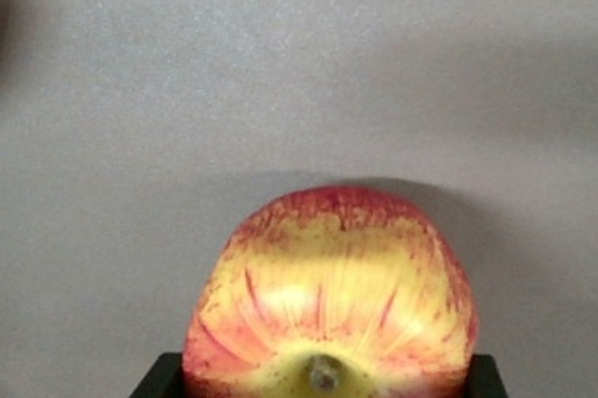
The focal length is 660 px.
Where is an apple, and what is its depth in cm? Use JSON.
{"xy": [332, 332], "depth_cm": 13.1}
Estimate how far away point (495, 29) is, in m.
0.187
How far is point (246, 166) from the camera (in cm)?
20.3
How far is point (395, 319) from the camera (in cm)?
13.1
